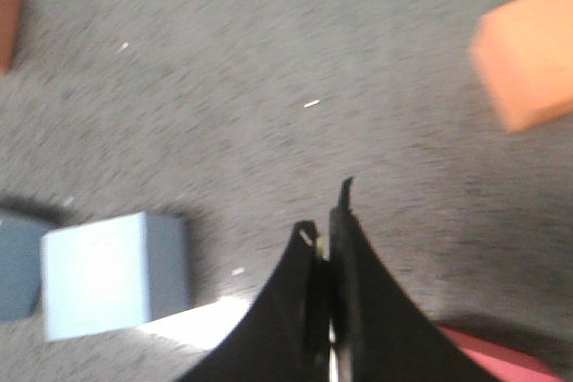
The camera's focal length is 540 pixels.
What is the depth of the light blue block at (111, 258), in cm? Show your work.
True size ~ 5.9 cm
Endpoints: (104, 220), (124, 328)
Apparent size = sqrt((124 - 104)**2 + (328 - 220)**2) = 110 px
Depth = focal length * true size / apparent size = 540 * 5.9 / 110 = 29.0 cm
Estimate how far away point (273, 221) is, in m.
0.35
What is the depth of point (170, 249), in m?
0.33
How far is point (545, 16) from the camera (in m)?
0.30
